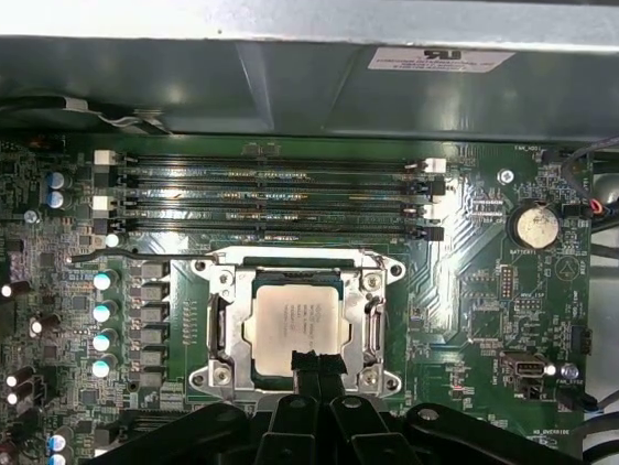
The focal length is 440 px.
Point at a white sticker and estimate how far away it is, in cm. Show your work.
Position in the image: (422, 60)
Edges: (374, 58), (504, 61)
Apparent size = sqrt((504 - 374)**2 + (61 - 58)**2) = 130 px
Physical size ~ 2.9 cm
Depth = focal length * physical size / apparent size = 440 * 2.9 / 130 = 9.8 cm
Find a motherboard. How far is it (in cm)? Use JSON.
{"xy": [119, 247], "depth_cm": 21.2}
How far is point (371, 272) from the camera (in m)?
0.207
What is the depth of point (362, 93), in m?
0.132
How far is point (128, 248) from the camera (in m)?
0.212
